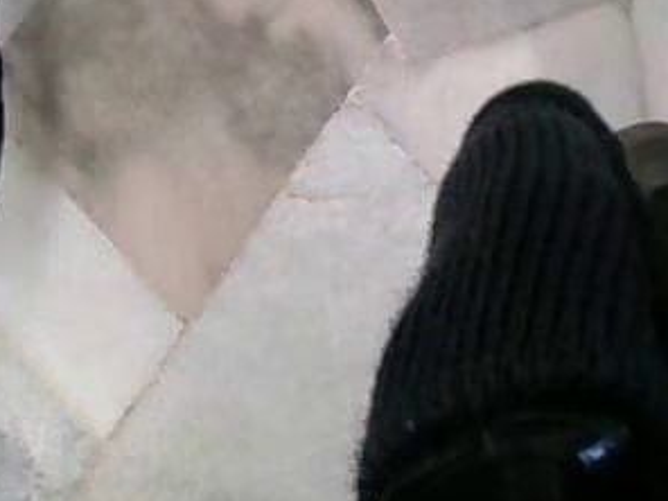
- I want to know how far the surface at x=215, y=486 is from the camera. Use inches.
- 28.8 in
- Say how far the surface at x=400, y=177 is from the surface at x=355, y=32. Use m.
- 0.140 m
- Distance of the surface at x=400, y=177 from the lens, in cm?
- 75.3 cm
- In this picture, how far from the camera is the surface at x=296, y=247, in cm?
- 76.2 cm
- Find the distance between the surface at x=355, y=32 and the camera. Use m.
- 0.796 m
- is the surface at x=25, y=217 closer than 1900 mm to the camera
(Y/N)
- Y
